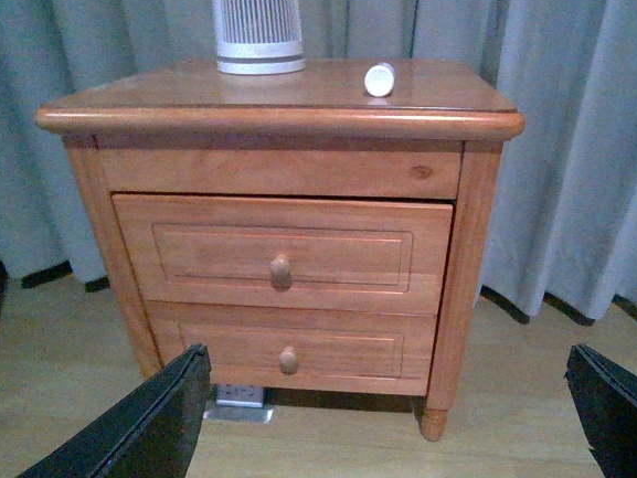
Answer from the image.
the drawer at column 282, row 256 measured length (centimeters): 38
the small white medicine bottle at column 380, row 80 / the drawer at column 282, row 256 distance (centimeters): 22
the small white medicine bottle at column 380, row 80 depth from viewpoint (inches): 18
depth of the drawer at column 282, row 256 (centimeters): 52
